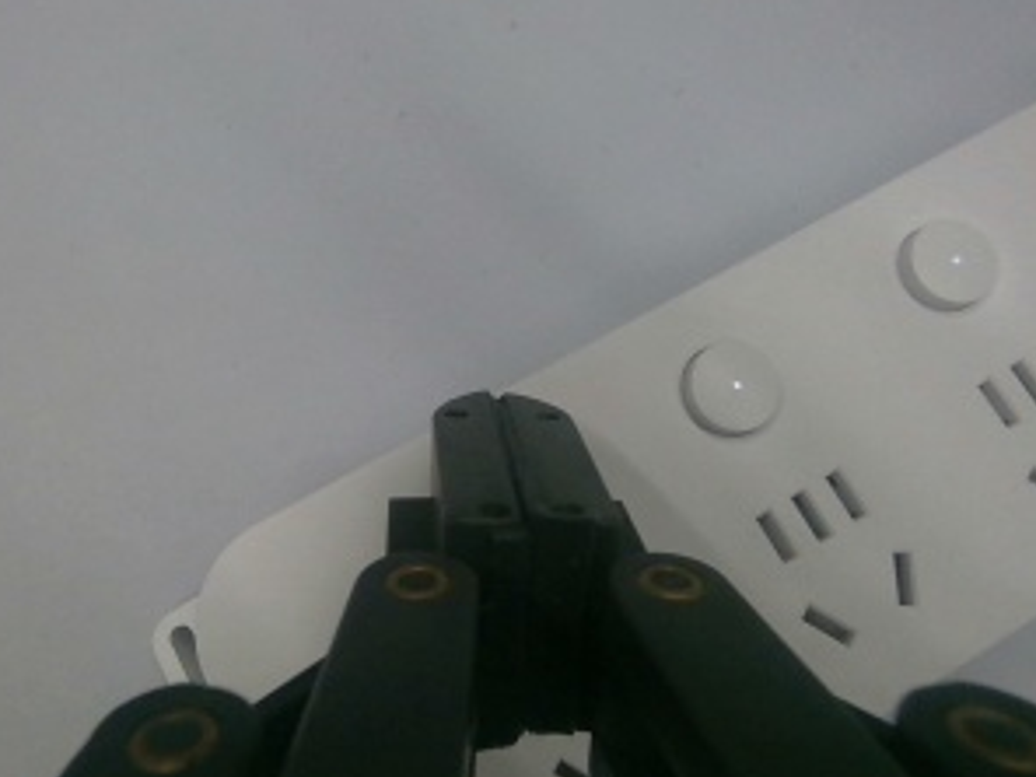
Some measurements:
1. Is the round button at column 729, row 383 narrow enough to be grasped by fingers that can open only to 25 mm?
yes
2. Using the wrist camera's axes, express the position of the round button at column 729, row 383 relative to the power strip at column 869, row 418 as left/right, up/down and forward/back distances. I need it in mm.
left by 21 mm, up by 5 mm, back by 0 mm
